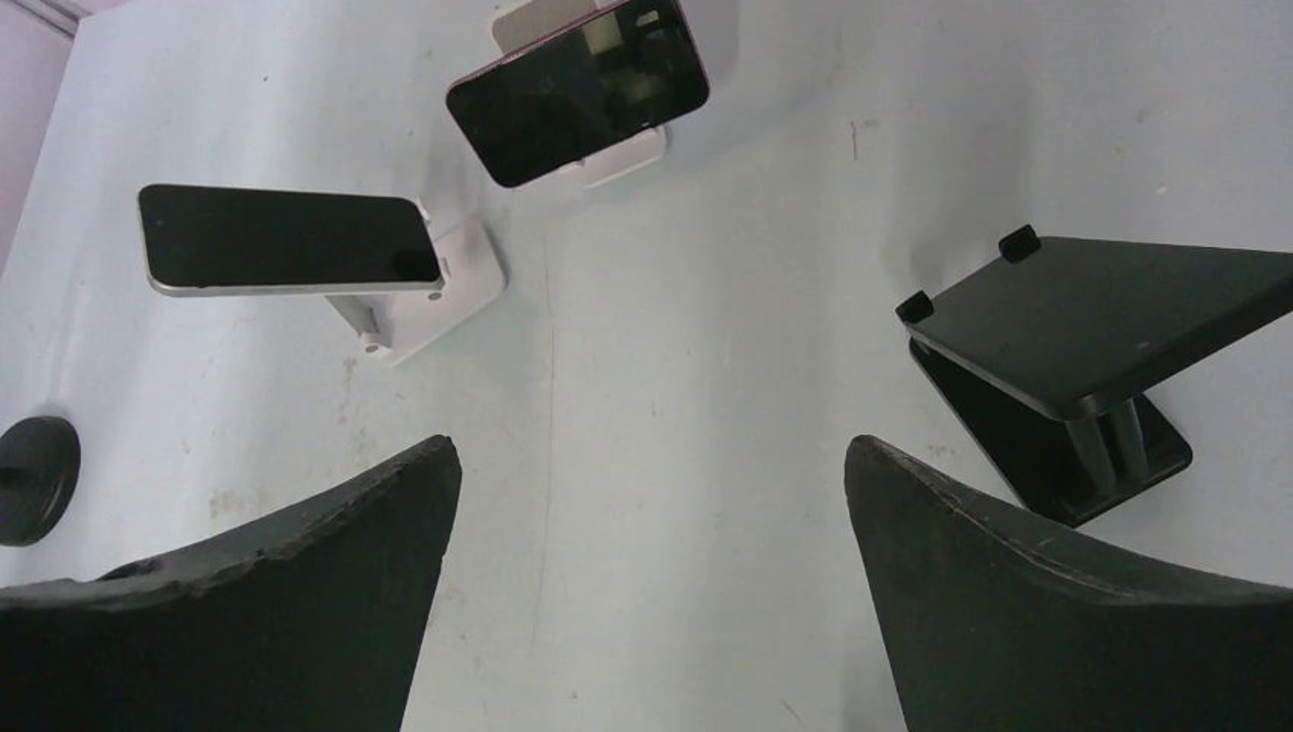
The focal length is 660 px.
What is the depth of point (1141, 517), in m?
0.289
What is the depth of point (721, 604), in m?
0.345
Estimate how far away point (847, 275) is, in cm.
36.2
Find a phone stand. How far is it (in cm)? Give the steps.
Location: (397, 321)
Opposite edges: (357, 333), (496, 257)
Size in pixels = sqrt((496 - 357)^2 + (333 - 257)^2) = 158 px
Real size: about 10.8 cm
Depth = focal length * real size / size in pixels = 660 * 10.8 / 158 = 45.1 cm
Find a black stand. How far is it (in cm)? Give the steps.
Location: (38, 443)
Opposite edges: (40, 418), (40, 539)
Size in pixels = 539 - 418 = 121 px
Real size: about 10.6 cm
Depth = focal length * real size / size in pixels = 660 * 10.6 / 121 = 57.8 cm
